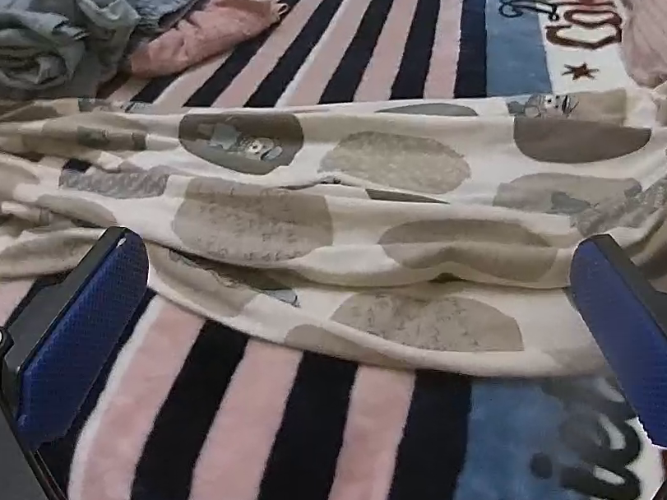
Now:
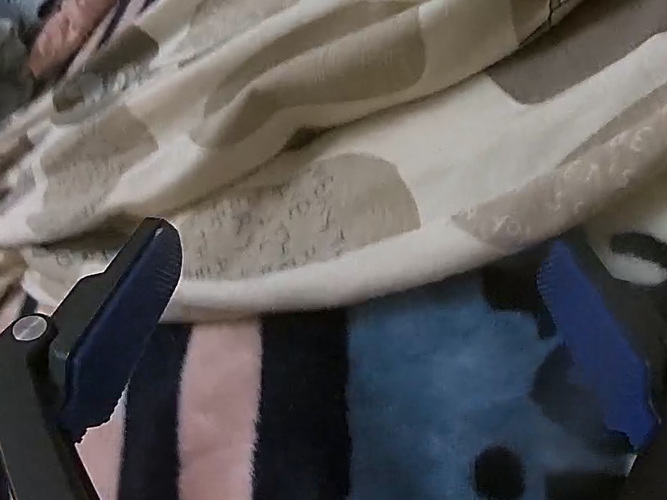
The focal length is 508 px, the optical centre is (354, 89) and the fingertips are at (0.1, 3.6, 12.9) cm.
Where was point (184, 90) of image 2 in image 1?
[379, 215]
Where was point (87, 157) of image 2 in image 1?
[256, 211]
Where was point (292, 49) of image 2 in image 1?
[469, 231]
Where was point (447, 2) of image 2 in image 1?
[569, 252]
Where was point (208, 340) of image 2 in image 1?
[375, 375]
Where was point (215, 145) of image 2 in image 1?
[407, 265]
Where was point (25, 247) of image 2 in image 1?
[158, 246]
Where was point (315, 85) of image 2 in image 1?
[484, 260]
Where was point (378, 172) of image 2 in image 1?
[499, 316]
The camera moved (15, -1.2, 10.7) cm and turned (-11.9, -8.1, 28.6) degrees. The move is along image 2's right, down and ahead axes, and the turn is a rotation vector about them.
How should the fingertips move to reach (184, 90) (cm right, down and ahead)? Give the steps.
In image 1: (379, 215)
Lens distortion: small
Corrected for the turn = (379, 215) rotated by (11.9, 8.1, -28.6) degrees = (480, 68)
Shift in x = 480 - 184 = 296 px
Pixels from centre = 480 - 354 = 126 px
Depth = (focal length · move right - pixels from centre · move ahead) / shift = (508 · 15 - 126 · 10.7) / 296 = (7620 - 1348.2) / 296 = 6271.8 / 296 = 21.2 cm
Right of the camera ≈ -7.4 cm
Down from the camera ≈ 0.0 cm
From the fingertips = (right, down, depth) - fingertips = (-7.4, 0.0, 21.2) - (0.1, 3.6, 12.9) = (-7.5, -3.6, 8.3) cm
Is that point where the fingertips would close? no
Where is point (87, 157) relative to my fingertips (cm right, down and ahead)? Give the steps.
In image 1: (256, 211)
Lens distortion: too large to triangulate
Depth by eye ≈ 23.9 cm
Right of the camera ≈ -14.0 cm
Down from the camera ≈ 3.6 cm
From the fingertips = (right, down, depth) - fingertips = (-14.0, 3.6, 23.9) - (0.1, 3.6, 12.9) = (-14.1, 0.0, 11.0) cm
Is that point where the fingertips would close? no
